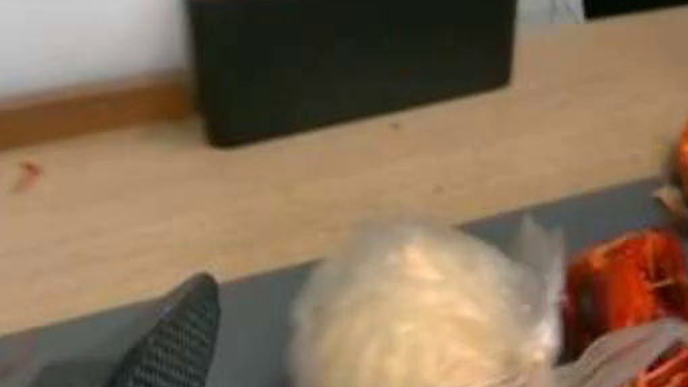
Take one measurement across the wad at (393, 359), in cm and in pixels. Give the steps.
Real span: about 9.4 cm
Opposite edges: (288, 359), (555, 359)
Span in pixels = 555 - 288 = 267 px
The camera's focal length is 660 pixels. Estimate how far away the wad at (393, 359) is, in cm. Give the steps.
Depth = focal length * real span / span in pixels = 660 * 9.4 / 267 = 23.2 cm
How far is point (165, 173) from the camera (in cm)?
41.6
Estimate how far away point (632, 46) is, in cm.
56.4
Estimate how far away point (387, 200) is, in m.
0.38
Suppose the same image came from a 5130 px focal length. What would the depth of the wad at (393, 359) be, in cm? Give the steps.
Depth = focal length * real span / span in pixels = 5130 * 9.4 / 267 = 180.6 cm
